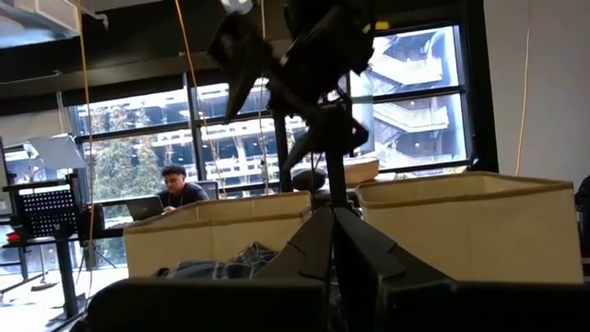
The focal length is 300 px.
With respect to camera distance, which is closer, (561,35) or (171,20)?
(561,35)

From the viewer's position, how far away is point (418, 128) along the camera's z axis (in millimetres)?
3442

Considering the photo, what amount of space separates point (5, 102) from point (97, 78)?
1.186 meters

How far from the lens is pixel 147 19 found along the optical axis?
3269mm

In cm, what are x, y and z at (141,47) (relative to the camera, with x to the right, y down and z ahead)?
(-172.9, -134.5, 327.5)

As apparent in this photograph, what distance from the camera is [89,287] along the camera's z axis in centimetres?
294.3

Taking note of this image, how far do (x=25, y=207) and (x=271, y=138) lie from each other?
87.37 inches

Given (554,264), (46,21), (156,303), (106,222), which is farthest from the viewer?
(46,21)

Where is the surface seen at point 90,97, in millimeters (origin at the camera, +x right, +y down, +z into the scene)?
(-2425, -841, 3465)

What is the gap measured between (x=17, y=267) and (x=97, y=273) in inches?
44.61

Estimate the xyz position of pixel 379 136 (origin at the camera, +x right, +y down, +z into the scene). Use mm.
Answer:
(944, -372, 3453)

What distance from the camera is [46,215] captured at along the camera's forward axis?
2.211 m

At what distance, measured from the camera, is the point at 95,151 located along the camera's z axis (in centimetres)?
345.8

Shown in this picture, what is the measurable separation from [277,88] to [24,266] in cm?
445.2

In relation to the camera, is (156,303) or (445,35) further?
(445,35)

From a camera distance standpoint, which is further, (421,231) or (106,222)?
(106,222)

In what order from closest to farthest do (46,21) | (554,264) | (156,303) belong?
(156,303)
(554,264)
(46,21)

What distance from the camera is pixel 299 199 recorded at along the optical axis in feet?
2.194

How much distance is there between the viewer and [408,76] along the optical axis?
133.39 inches

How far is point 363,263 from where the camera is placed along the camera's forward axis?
67 mm

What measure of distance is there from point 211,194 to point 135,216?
868 millimetres

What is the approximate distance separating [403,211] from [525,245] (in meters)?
0.171

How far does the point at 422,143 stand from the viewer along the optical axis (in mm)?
3445
